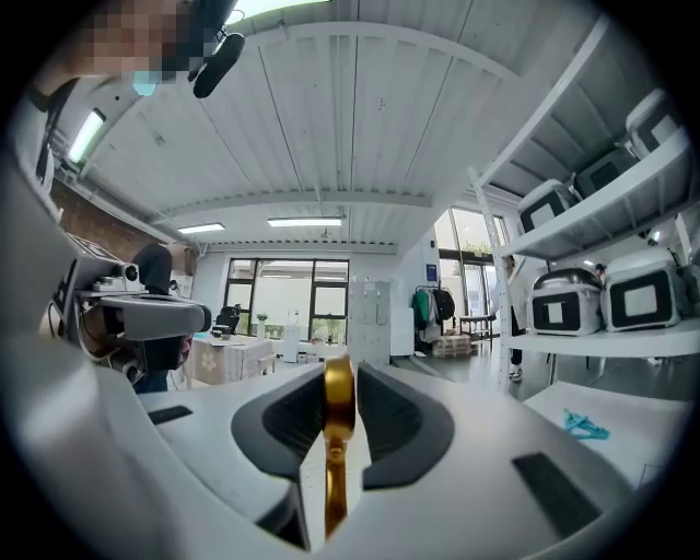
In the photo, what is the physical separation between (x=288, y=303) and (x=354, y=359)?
6.503 ft

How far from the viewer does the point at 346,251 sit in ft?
12.180

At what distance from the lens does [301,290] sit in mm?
3830

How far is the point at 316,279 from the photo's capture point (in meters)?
3.887

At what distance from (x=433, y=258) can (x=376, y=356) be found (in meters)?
2.531

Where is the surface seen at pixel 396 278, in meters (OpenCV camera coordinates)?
(0.984, -0.002, 3.487)

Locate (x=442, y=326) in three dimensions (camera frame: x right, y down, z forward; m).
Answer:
(1.877, 0.984, 3.072)

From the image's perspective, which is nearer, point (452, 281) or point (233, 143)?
point (233, 143)

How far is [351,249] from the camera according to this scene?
12.092 ft

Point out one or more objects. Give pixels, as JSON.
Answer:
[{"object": "teal hanger", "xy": [580, 424]}, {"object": "gold hanger", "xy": [336, 442]}]

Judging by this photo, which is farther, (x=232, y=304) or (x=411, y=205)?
(x=232, y=304)

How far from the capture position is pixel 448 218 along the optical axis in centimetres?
406.8

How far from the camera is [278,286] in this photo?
12.621ft

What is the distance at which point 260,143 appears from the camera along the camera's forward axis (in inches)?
52.09

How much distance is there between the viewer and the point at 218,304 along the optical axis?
3409 millimetres

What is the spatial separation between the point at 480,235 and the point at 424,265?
7.247 feet

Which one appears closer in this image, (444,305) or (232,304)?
(444,305)

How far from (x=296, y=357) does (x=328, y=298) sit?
1.475 metres
